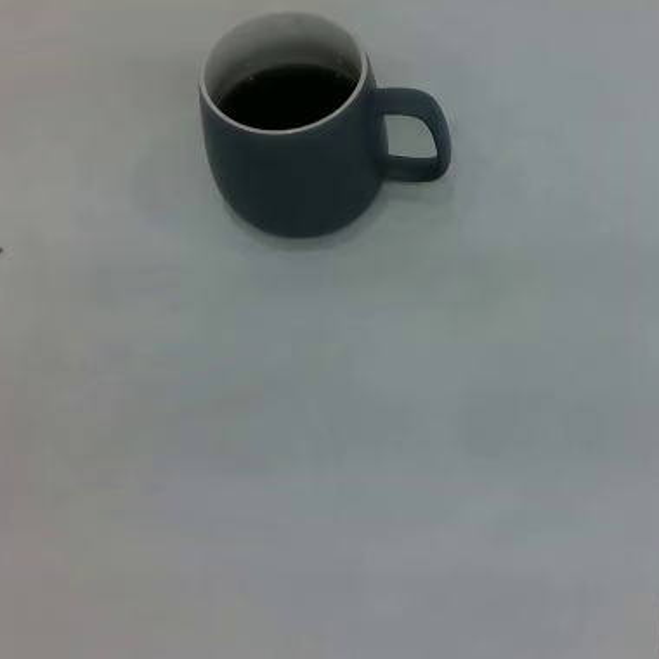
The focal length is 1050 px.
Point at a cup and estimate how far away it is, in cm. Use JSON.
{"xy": [290, 160], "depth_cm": 51.6}
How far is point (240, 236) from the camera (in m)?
0.589
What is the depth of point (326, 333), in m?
0.557
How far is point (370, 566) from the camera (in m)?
0.494
